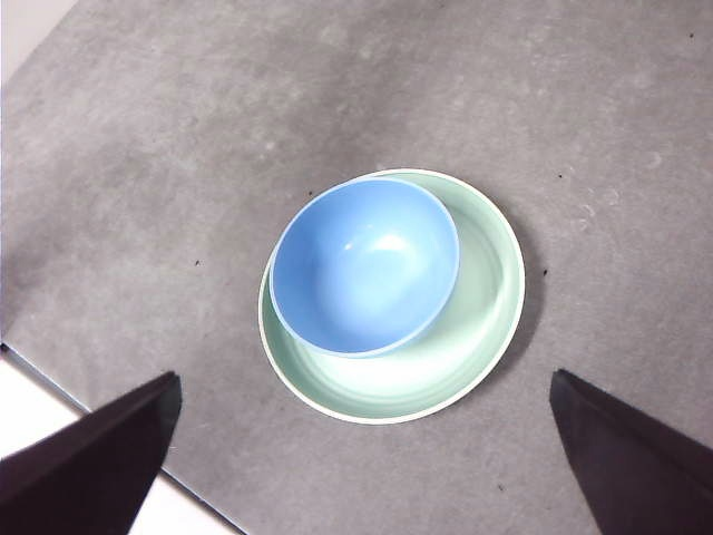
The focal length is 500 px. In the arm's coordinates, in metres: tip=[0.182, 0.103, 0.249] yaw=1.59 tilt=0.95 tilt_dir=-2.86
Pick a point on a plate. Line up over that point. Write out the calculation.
Plate: pixel (402, 385)
Where the gripper would land: (489, 493)
Offset right in the picture ≈ -0.051 m
Offset up in the picture ≈ 0.070 m
Picture right, in the arm's axes = (cos(yaw), sin(yaw)) = (cos(1.59), sin(1.59)) = (-0.019, 1.000)
Picture up, in the arm's axes = (-sin(yaw), cos(yaw)) = (-1.000, -0.019)
Move = offset right * picture right + offset up * picture up = -0.051 * (-0.019, 1.000) + 0.070 * (-1.000, -0.019) = (-0.069, -0.052) m
Target = tip + move = (0.182, 0.103) + (-0.069, -0.052) = (0.113, 0.051) m
Length of the move = sqrt((-0.069)^2 + (-0.052)^2) = 0.086 m
Lined up before moving (within 0.02 m)? 0.086 >= 0.02, so no
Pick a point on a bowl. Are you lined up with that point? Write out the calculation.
Bowl: pixel (368, 256)
Where the gripper would land: (489, 493)
Offset right in the picture ≈ -0.074 m
Offset up in the picture ≈ 0.173 m
Picture right, in the arm's axes = (cos(yaw), sin(yaw)) = (cos(1.59), sin(1.59)) = (-0.019, 1.000)
Picture up, in the arm's axes = (-sin(yaw), cos(yaw)) = (-1.000, -0.019)
Move = offset right * picture right + offset up * picture up = -0.074 * (-0.019, 1.000) + 0.173 * (-1.000, -0.019) = (-0.172, -0.077) m
Target = tip + move = (0.182, 0.103) + (-0.172, -0.077) = (0.010, 0.026) m
Length of the move = sqrt((-0.172)^2 + (-0.077)^2) = 0.188 m
Lined up (within 0.02 m)? 0.188 >= 0.02, so no
